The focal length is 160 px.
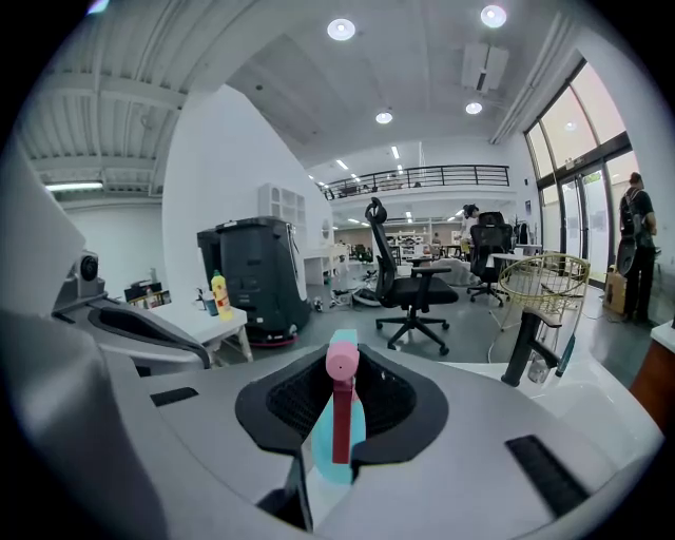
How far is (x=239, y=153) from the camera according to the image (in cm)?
171.1

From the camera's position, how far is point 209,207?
1.38m

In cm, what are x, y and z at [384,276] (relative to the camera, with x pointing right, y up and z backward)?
(29.4, -5.7, -114.1)

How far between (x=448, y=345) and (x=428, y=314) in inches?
21.15

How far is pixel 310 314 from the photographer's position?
1.73 meters

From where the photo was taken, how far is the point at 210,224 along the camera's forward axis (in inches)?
56.08

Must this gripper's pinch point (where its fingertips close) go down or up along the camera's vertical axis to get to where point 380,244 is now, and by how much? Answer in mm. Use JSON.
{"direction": "up", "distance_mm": 221}

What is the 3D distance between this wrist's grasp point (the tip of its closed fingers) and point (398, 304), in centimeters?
104.7

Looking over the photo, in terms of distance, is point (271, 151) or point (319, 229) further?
point (319, 229)

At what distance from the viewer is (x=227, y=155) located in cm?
151.2

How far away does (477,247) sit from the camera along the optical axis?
1.59 m

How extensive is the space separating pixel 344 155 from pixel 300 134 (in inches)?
72.29

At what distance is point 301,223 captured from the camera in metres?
2.91

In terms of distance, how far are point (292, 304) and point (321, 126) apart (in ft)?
20.32

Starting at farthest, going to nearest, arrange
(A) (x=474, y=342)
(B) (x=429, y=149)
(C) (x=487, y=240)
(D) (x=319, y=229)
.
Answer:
(B) (x=429, y=149)
(D) (x=319, y=229)
(C) (x=487, y=240)
(A) (x=474, y=342)

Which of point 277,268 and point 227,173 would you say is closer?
point 277,268

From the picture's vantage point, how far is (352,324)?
1.50 m

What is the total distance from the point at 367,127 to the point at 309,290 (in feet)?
18.93

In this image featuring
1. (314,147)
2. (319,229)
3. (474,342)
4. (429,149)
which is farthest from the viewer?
(314,147)

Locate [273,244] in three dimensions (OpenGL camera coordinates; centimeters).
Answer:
(-51.3, 18.2, -109.4)

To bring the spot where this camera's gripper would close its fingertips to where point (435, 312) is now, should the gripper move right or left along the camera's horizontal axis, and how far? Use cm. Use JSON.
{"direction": "right", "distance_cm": 100.4}

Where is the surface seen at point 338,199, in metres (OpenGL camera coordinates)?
(-0.241, 2.698, -5.896)

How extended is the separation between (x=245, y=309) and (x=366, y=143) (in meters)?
6.40

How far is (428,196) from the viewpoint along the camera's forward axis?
4.62 m

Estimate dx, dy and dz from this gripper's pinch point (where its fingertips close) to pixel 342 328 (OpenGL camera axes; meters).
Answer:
(-0.011, -0.502, -1.323)

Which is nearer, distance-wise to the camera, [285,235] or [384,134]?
[285,235]

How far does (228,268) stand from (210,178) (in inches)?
48.05
